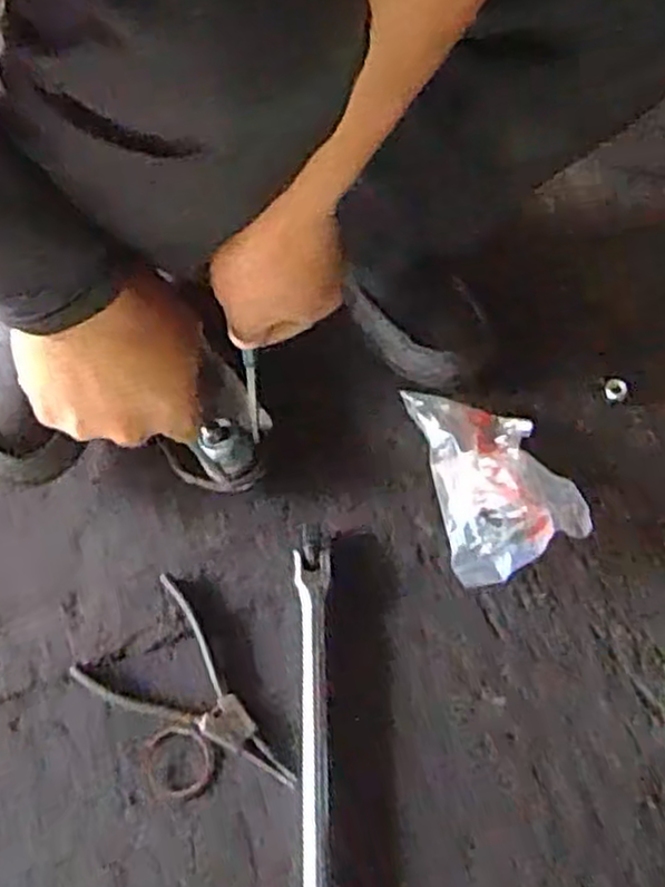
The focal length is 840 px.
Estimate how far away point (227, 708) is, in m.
0.57
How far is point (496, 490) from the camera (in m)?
0.63
